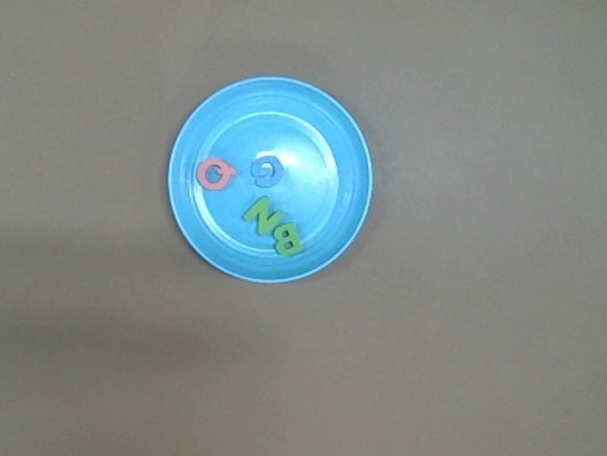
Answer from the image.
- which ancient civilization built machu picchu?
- the inca
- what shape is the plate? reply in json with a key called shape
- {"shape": "round"}
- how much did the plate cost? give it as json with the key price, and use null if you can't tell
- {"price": null}
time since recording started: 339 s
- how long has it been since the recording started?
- it's been 339 seconds since the recording started.
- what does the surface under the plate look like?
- it's a plain, flat, greyish-brown surface.
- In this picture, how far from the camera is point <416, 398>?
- Its depth is about 63.5 cm.
